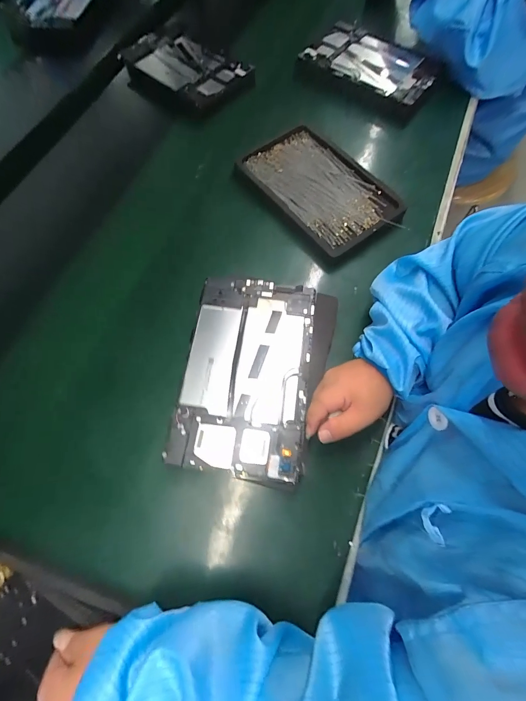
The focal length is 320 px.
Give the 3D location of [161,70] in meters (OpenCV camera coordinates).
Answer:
(-0.191, -0.530, 0.602)

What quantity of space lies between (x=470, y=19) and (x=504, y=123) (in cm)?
27.3

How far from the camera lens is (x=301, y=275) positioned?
61.3 cm

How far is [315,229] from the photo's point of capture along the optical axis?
1.546 feet

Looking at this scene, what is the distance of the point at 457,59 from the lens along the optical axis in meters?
0.57

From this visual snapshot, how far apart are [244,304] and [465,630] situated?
34.6 cm

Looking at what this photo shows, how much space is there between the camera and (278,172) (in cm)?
51.0

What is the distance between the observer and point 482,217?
32.7cm

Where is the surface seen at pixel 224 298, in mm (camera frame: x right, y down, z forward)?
(-50, -67, 412)

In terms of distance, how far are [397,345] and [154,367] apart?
0.39 meters

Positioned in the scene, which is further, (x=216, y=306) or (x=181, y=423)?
(x=216, y=306)

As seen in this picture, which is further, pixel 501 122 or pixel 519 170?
pixel 519 170

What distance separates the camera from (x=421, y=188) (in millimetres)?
517

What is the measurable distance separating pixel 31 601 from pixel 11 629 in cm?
2.4

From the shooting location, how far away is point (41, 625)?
0.30m

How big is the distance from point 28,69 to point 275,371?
1156 millimetres

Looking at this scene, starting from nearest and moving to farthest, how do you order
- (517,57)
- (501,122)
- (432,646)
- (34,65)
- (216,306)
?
(432,646) < (216,306) < (517,57) < (501,122) < (34,65)

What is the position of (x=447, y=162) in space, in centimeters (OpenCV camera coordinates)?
(31.8, -32.3, 54.8)

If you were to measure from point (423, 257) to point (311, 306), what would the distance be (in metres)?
0.14

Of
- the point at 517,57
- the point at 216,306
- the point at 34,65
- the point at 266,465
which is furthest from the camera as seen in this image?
the point at 34,65

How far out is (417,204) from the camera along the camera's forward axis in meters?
0.49

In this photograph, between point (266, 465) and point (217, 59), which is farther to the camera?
point (217, 59)

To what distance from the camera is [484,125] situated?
719 mm
